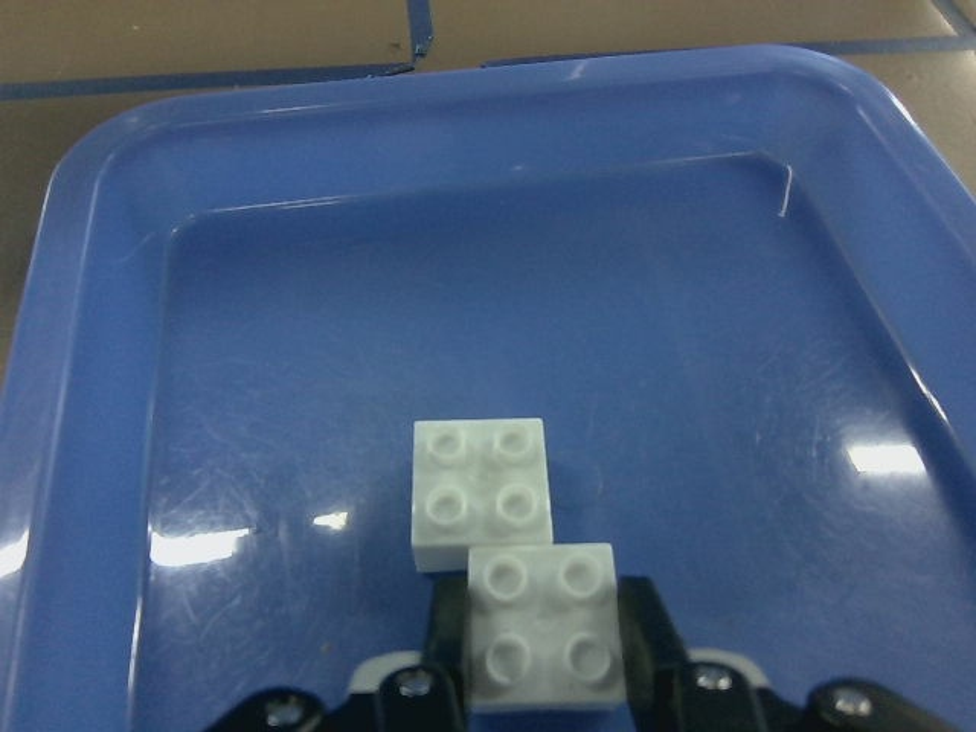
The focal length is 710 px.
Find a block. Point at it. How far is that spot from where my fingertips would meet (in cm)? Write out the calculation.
Where the fingertips would meet: pixel (543, 621), depth ≈ 16.0 cm
Block: pixel (479, 468), depth ≈ 17.2 cm
Forward = object depth - fingertip depth = 17.2 - 16.0 = 1.2 cm
Right of the fingertips ≈ -1.5 cm
Down from the fingertips ≈ -3.3 cm
Straight-line distance = sqrt(forward^2 + right^2 + down^2) = sqrt(1.2^2 + (-1.5)^2 + (-3.3)^2) = 3.8 cm
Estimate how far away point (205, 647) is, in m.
0.166
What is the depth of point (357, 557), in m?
0.178
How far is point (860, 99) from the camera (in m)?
0.231
